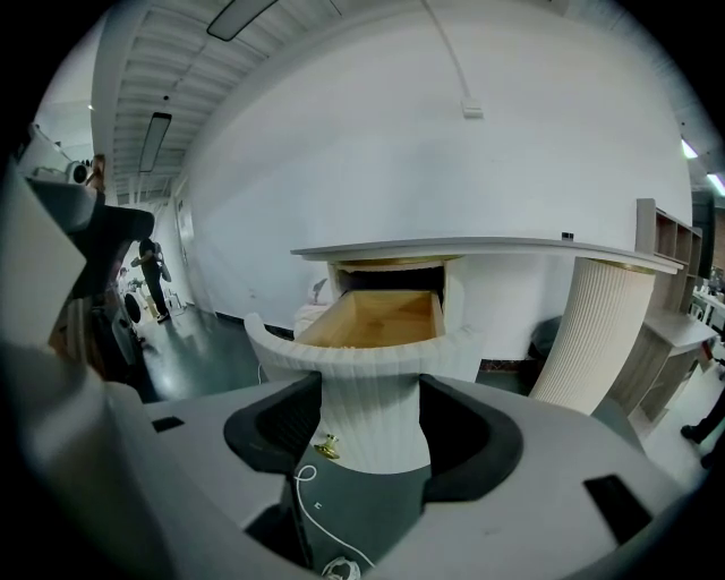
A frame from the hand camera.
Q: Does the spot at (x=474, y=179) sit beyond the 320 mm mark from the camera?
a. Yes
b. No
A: a
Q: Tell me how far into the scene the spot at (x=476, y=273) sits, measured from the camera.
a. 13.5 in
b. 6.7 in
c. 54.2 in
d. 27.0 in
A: d
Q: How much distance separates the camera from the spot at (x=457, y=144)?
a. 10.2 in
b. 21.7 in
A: b
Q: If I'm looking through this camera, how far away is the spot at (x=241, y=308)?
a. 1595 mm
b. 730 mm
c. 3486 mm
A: a
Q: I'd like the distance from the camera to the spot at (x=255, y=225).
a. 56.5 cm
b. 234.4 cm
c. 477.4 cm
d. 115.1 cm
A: d
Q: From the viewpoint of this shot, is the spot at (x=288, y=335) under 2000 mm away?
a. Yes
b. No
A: a
